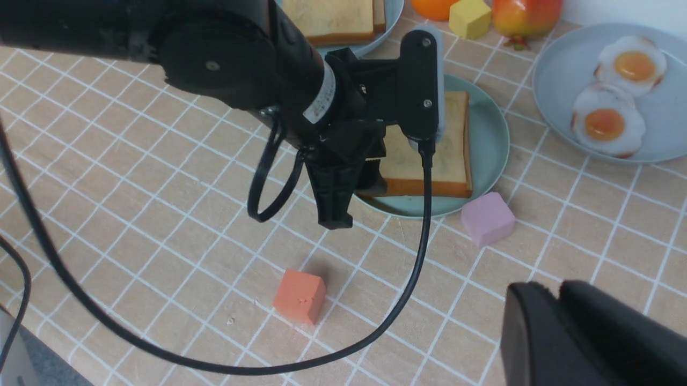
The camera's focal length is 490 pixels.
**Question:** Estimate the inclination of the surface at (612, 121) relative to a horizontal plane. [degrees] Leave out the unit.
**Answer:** 8

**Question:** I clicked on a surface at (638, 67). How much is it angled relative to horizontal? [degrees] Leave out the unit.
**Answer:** 7

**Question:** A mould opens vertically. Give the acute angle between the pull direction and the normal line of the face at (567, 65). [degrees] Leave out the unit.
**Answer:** 10

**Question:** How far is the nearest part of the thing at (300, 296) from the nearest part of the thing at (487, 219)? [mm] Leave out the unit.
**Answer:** 142

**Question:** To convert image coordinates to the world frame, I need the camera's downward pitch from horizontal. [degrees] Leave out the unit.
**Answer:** 59

